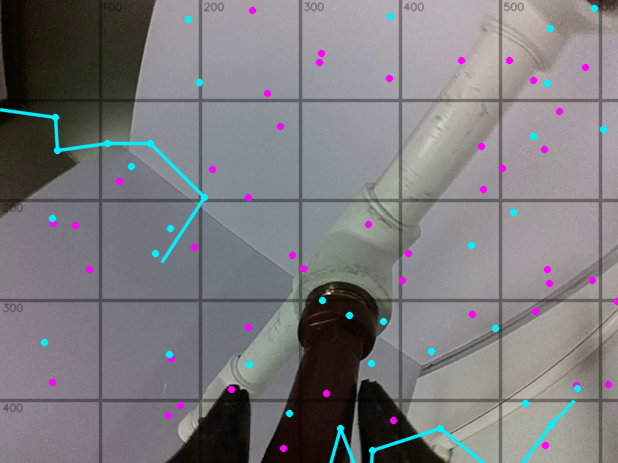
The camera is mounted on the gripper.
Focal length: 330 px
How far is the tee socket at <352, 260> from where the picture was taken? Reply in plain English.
About 4.8 in from the camera.
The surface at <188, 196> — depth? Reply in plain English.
I'd estimate 30.6 in.
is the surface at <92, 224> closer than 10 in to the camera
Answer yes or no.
No.
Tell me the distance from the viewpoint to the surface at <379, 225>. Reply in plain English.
The surface at <379, 225> sits about 5.1 in away.
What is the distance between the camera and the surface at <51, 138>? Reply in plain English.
Roughly 45.4 in from the viewpoint.
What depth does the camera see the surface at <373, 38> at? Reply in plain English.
Estimated at 16.1 in.
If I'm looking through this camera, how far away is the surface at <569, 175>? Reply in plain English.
That's 14.8 in.
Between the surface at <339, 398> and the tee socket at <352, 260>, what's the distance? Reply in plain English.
Around 2.2 in.
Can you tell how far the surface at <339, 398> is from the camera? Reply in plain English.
Somewhere near 3.2 in.
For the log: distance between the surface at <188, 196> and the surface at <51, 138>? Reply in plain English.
Just about 38.5 in.
